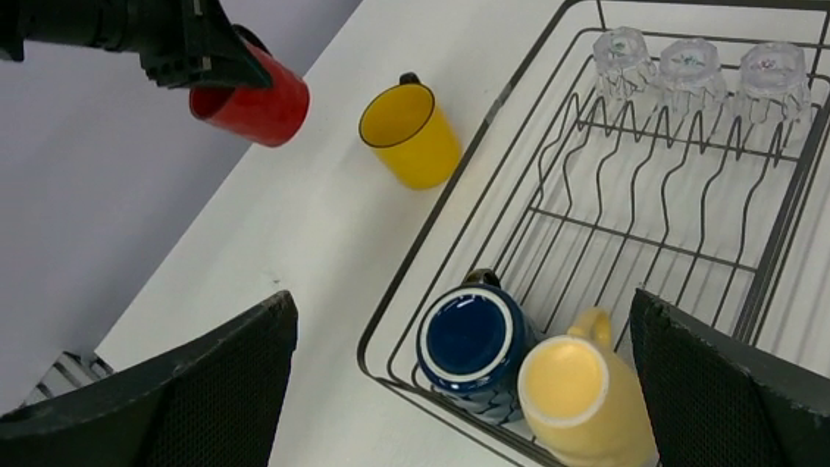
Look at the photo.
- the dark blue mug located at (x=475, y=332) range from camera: 16.0 inches
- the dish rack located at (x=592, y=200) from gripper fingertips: 16.6 inches
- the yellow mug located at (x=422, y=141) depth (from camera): 22.9 inches
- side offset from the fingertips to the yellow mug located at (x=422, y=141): 1.6 inches to the left
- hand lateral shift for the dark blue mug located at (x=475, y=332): 0.3 inches to the right
